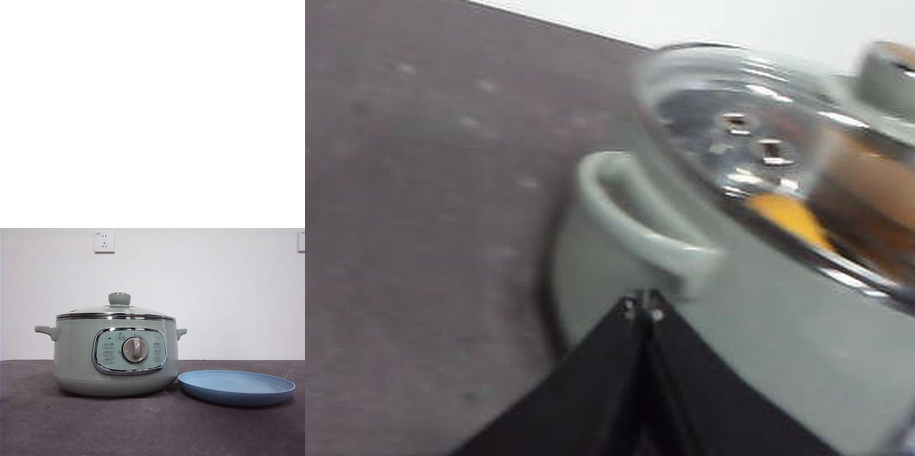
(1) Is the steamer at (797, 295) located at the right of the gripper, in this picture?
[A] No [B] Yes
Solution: [B] Yes
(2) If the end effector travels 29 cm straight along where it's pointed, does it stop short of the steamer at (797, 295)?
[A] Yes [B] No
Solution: [B] No
